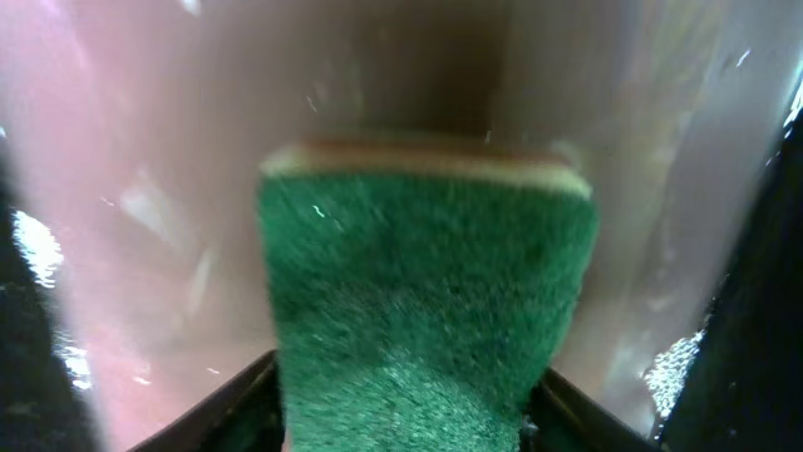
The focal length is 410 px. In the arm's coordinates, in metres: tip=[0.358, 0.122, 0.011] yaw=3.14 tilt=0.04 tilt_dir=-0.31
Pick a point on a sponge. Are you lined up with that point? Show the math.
Sponge: pixel (428, 240)
Going straight down, the gripper lands at: (397, 373)
Error right in the image ~ 0.006 m
Error up in the image ~ 0.041 m
Image right, in the arm's axes = (cos(yaw), sin(yaw)) = (cos(3.14), sin(3.14)) = (-1.000, 0.002)
Image up, in the arm's axes = (-sin(yaw), cos(yaw)) = (-0.002, -1.000)
Move = error right * image right + error up * image up = 0.006 * (-1.000, 0.002) + 0.041 * (-0.002, -1.000) = (-0.006, -0.041) m
New position = tip + move = (0.358, 0.122) + (-0.006, -0.041) = (0.352, 0.081) m
Length of the move = sqrt((-0.006)**2 + (-0.041)**2) = 0.041 m
Lined up (within 0.02 m)? 0.041 >= 0.02, so no
